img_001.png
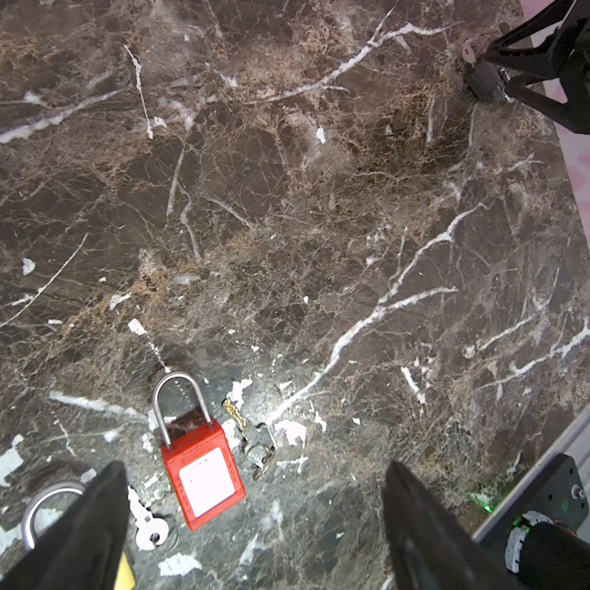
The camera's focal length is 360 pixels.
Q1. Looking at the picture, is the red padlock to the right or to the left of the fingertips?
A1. Left

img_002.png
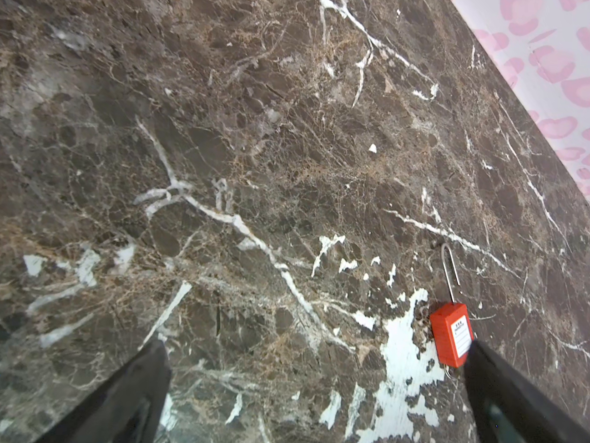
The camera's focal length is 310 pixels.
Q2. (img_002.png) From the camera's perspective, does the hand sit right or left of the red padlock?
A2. Left

